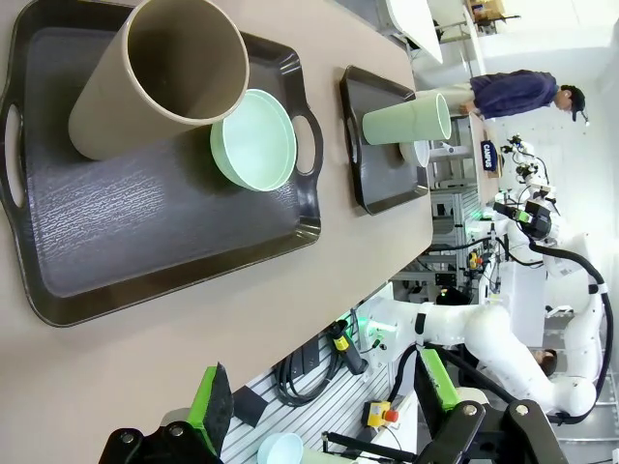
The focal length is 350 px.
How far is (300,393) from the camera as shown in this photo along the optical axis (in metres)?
0.74

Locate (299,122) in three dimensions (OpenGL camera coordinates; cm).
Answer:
(-1.4, 17.4, -51.1)

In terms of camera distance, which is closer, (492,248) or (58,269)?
(58,269)

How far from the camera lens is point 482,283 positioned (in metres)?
2.21

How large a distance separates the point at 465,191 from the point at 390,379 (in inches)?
65.21

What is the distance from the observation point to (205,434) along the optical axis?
9.2 cm

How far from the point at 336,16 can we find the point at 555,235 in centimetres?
78.2

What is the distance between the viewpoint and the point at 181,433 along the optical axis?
3.38 inches

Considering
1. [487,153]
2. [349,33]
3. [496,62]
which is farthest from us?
[496,62]

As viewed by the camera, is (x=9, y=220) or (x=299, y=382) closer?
(x=9, y=220)

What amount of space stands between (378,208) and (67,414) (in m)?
0.61

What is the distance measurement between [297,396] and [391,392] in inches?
21.60

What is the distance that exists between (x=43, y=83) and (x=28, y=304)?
0.19 m

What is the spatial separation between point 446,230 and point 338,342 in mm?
1786

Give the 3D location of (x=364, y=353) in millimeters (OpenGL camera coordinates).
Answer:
(155, -322, -931)

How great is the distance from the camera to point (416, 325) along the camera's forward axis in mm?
896

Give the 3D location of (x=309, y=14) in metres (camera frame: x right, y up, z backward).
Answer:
(0.003, 0.399, -0.540)

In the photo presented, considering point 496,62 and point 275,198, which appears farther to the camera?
point 496,62

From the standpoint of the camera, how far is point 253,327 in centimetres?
43.6

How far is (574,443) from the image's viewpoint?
219.7 centimetres

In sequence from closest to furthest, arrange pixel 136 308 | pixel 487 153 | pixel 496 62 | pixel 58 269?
pixel 58 269 → pixel 136 308 → pixel 487 153 → pixel 496 62

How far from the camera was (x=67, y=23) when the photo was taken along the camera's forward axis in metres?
0.23

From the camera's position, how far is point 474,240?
2238mm
